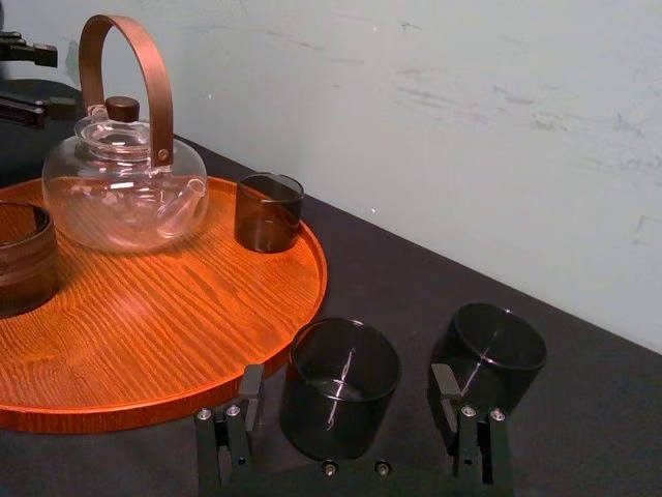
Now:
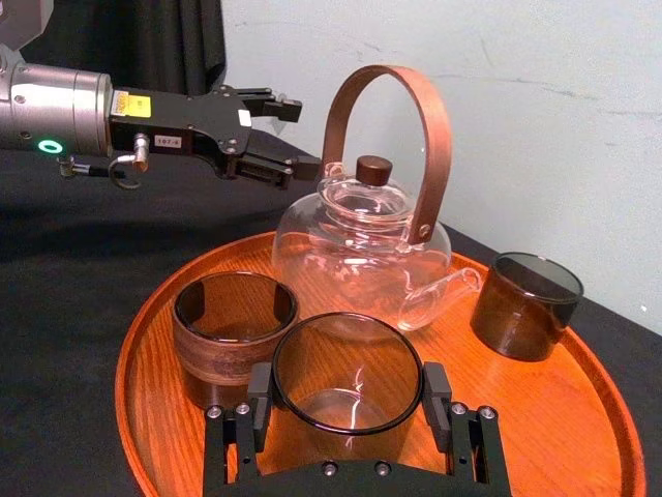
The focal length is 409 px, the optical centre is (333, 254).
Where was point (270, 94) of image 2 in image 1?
[19, 38]
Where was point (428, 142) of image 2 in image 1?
[147, 80]
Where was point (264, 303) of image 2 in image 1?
[29, 227]
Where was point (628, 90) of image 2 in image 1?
[339, 42]
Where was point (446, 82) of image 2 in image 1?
[217, 32]
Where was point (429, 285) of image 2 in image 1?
[175, 198]
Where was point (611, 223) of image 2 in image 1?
[345, 147]
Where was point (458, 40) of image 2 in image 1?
out of view
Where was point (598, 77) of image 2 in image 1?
[320, 31]
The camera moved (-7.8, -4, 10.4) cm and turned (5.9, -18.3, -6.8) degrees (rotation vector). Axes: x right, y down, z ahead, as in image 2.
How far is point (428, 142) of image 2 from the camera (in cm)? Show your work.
Match in image 1: (147, 80)
Lens distortion: small
Without the rotation = (147, 80) rotated by (-5.9, 18.3, 6.8) degrees = (309, 128)
Disparity in x = 309 - 428 = -119 px
Pixels from centre = 309 - 333 = -24 px
Depth = (focal length * move right - pixels from centre * move ahead) / disparity = (409 * (-7.8) - (-24) * 10.4) / (-119) = (-3190.2 - (-249.6)) / (-119) = -2940.6 / (-119) = 24.7 cm
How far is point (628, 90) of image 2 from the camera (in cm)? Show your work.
Match in image 1: (339, 42)
Lens distortion: small
Without the rotation = (339, 42) rotated by (-5.9, 18.3, 6.8) degrees = (495, 91)
Disparity in x = 495 - 628 = -133 px
Pixels from centre = 495 - 333 = 162 px
Depth = (focal length * move right - pixels from centre * move ahead) / disparity = (409 * (-7.8) - 162 * 10.4) / (-133) = (-3190.2 - 1684.8) / (-133) = -4875 / (-133) = 36.7 cm
